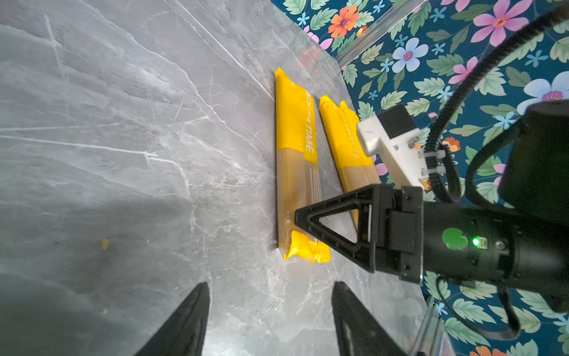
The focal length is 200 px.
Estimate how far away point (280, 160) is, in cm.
25.9
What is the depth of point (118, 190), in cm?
14.2
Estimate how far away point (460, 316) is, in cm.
48.8
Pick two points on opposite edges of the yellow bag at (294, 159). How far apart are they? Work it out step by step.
Real span ≈ 26.3 cm
Opposite edges: (285, 74), (305, 258)
Apparent span = √((305 - 285)² + (258 - 74)²) = 185 px
